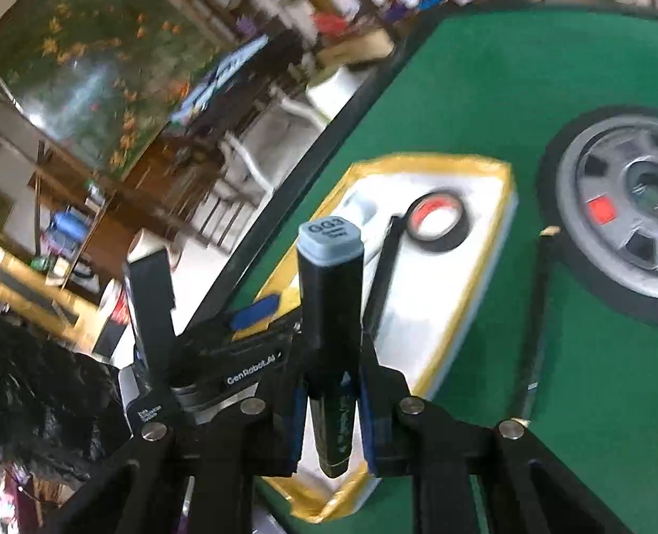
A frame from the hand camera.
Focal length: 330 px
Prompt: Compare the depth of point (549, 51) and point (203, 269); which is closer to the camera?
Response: point (549, 51)

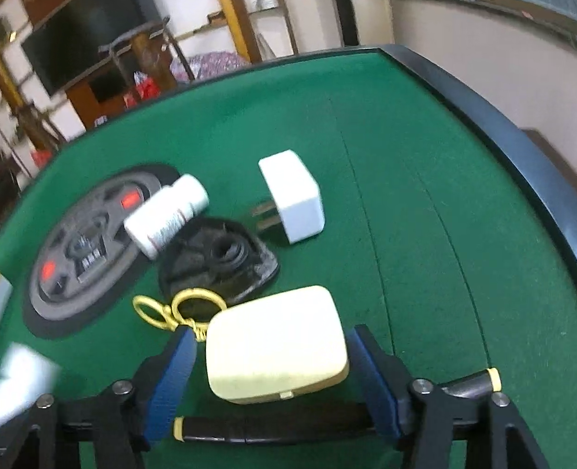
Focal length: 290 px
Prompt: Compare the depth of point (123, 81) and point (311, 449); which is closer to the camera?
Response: point (311, 449)

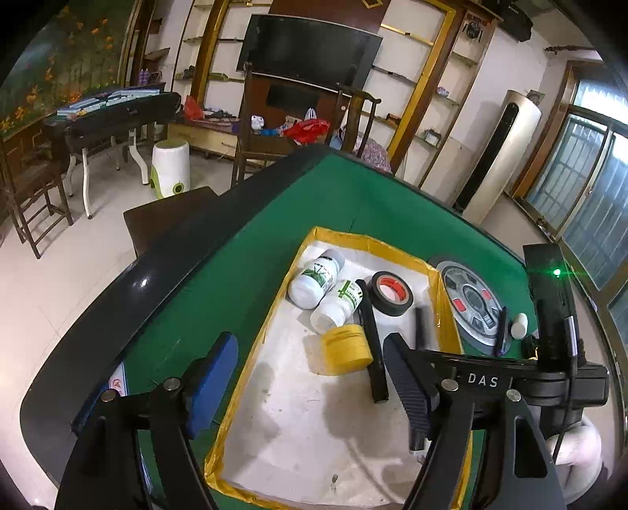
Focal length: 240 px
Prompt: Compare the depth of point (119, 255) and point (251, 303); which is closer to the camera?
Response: point (251, 303)

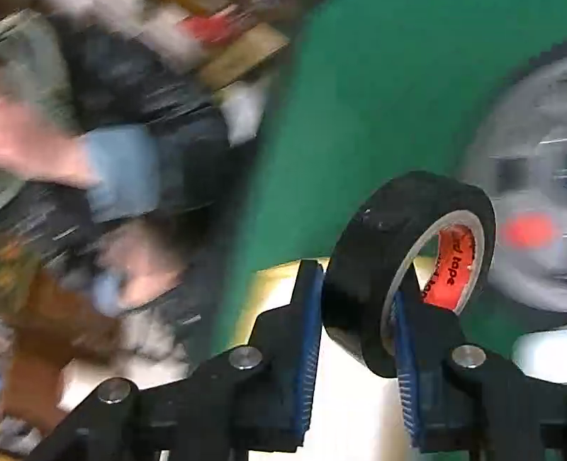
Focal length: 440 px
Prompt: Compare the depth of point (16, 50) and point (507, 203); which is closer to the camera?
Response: point (507, 203)

